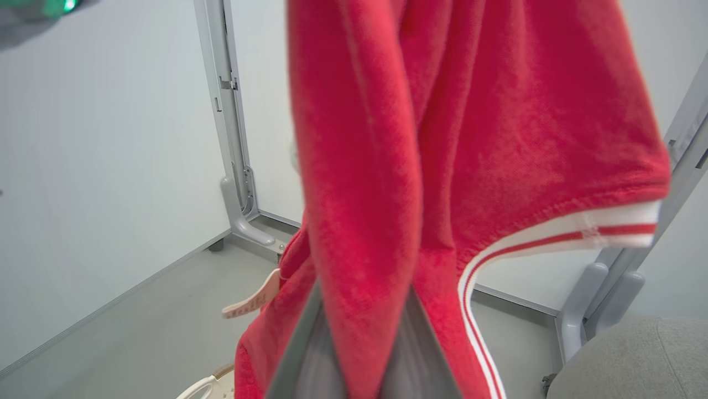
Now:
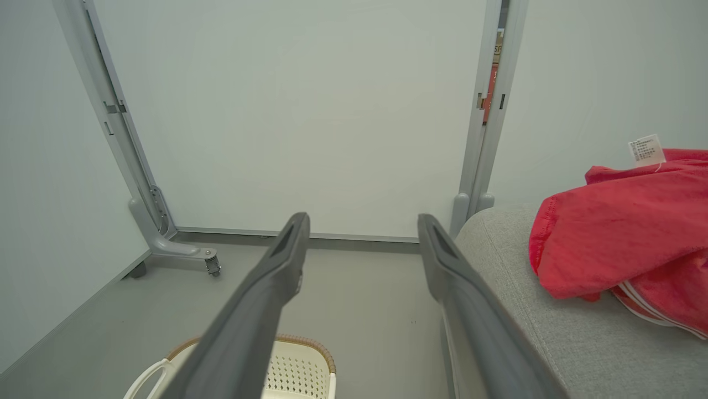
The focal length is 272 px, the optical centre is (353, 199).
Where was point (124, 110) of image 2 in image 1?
[236, 87]
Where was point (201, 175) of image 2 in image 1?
[292, 167]
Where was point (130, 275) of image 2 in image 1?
[210, 248]
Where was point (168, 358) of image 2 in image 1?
[215, 376]
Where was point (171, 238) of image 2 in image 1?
[252, 220]
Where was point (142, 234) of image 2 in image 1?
[227, 213]
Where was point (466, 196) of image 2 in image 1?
[604, 268]
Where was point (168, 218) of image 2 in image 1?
[254, 199]
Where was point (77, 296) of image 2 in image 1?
[158, 262]
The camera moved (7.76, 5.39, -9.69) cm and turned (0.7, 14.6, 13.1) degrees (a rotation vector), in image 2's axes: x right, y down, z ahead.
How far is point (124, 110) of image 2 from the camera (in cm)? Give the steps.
Same point in image 1: (236, 87)
Lens distortion: too large to triangulate
Estimated depth ≈ 76.4 cm
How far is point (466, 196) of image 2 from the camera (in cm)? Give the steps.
Same point in image 1: (604, 268)
Lens distortion: too large to triangulate
Estimated depth ≈ 75.2 cm
